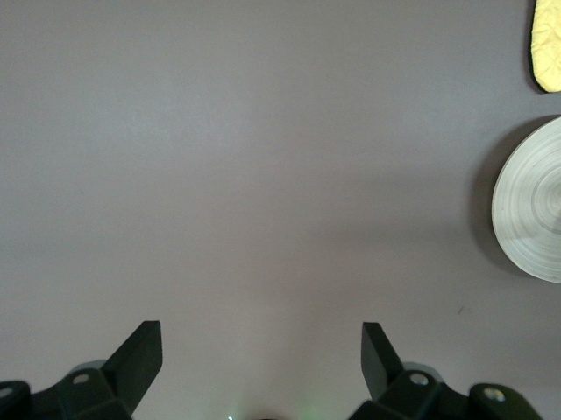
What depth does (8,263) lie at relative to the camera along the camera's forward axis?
2.141ft

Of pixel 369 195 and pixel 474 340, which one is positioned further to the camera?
pixel 474 340

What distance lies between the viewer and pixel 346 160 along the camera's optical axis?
0.602 metres

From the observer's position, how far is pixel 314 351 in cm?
67.8

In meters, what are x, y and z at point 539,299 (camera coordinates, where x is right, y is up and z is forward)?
(0.495, -0.166, 0.650)

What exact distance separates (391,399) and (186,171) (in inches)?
22.45

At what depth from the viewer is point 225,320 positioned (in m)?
0.668

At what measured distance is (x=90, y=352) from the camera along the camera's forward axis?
2.255 ft

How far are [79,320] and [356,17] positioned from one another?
76.4cm

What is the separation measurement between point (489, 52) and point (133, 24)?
599 mm

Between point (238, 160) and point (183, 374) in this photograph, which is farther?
point (183, 374)

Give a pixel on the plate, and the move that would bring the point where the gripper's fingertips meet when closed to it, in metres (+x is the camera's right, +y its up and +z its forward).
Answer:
(530,211), offset (0.452, 0.067, 0.436)

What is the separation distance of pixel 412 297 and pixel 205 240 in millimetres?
410

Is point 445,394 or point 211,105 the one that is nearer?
point 445,394

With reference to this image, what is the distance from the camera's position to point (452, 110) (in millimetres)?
584

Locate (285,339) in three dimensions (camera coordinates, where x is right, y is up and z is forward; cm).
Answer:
(0.4, -24.9, 67.4)

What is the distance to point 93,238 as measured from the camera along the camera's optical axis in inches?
25.18

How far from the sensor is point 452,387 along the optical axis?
2.261 feet
